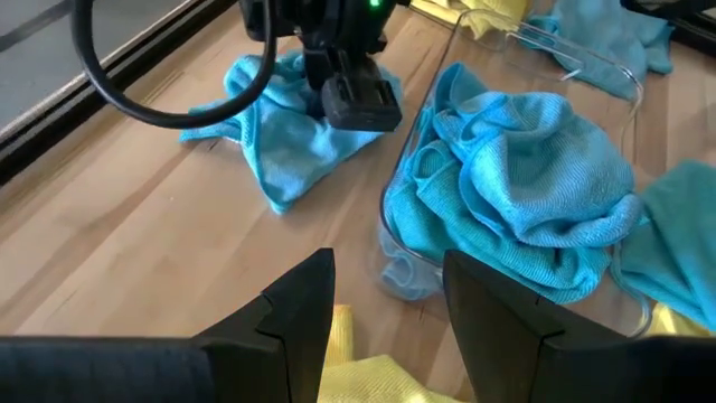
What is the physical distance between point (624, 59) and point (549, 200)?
0.392 meters

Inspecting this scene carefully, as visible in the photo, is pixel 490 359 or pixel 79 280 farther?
pixel 79 280

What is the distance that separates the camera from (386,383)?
0.785 feet

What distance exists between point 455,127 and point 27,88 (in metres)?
1.685

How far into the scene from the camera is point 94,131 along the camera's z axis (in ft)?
1.057

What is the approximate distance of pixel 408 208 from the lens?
0.888ft

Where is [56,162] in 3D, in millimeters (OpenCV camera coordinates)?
(-256, -36, 302)

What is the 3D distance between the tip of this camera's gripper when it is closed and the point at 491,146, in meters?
0.159

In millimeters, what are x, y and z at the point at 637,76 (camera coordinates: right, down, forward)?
(371, -172, 480)

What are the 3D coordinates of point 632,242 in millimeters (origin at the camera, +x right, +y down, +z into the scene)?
(254, 35, 334)

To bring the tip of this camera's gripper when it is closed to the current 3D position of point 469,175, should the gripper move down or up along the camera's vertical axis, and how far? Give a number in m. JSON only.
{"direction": "up", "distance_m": 0.040}

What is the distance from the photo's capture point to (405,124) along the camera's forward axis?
1.260 feet

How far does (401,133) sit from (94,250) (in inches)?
11.32

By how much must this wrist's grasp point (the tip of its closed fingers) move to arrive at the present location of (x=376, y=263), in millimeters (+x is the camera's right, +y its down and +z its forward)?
(3, 30, 197)

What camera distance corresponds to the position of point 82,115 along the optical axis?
323 mm

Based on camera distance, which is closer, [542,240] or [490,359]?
[490,359]

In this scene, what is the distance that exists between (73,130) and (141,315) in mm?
185

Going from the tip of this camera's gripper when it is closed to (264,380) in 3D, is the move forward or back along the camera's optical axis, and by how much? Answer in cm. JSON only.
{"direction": "back", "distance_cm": 6.3}

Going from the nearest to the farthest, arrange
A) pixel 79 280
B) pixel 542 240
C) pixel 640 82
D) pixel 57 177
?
pixel 542 240
pixel 79 280
pixel 57 177
pixel 640 82

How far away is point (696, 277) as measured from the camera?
30.7 centimetres

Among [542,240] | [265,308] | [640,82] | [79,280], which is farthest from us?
[640,82]

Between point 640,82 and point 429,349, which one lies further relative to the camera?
point 640,82

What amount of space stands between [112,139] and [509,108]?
0.336 meters

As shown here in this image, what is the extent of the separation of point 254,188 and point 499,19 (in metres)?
0.366

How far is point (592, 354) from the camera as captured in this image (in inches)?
1.90

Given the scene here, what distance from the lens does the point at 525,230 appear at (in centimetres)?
23.2

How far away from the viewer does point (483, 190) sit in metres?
0.239
